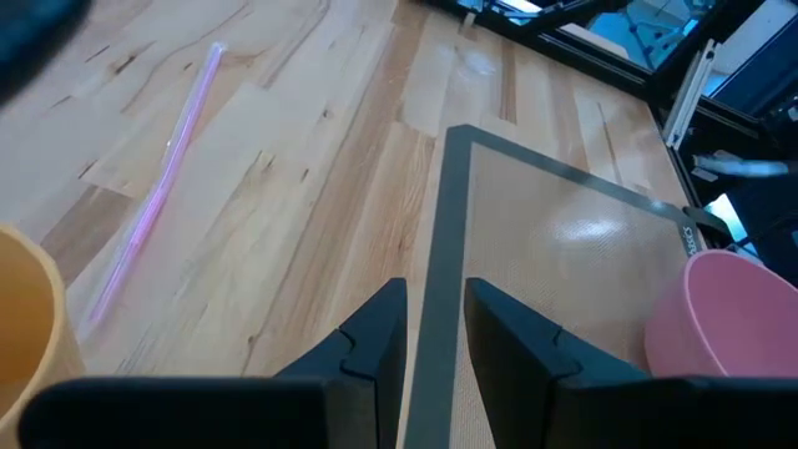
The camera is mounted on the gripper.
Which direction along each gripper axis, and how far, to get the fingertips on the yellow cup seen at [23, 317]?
6.0 inches to the left, then 1.1 inches down, then 1.3 inches forward
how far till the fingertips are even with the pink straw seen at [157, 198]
6.0 inches
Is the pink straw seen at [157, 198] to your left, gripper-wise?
Yes
